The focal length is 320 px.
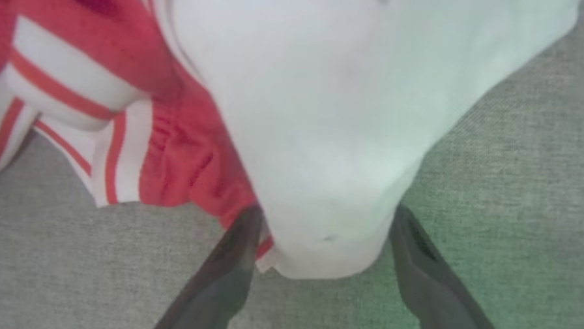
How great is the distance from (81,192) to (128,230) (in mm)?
27

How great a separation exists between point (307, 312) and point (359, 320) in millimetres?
19

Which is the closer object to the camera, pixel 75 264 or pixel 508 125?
pixel 508 125

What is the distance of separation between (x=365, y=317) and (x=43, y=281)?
14.0 centimetres

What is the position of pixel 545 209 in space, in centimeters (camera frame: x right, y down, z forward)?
(8.8, 1.6, 10.5)

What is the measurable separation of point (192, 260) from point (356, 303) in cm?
6.6

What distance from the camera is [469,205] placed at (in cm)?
11.1

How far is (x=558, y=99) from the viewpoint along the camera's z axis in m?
0.106

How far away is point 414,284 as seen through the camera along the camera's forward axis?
0.080 meters

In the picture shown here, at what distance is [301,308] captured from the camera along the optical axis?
0.408 feet

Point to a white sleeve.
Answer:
[356,89]

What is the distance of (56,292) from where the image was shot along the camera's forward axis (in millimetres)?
148

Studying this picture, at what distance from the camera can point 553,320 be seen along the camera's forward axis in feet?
0.341

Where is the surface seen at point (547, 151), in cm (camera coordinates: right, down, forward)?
(8.9, -0.5, 10.6)

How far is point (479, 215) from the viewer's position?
0.111 meters

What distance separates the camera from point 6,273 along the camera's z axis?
6.07 inches

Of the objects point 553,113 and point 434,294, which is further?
point 553,113

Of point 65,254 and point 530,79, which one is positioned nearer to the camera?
point 530,79
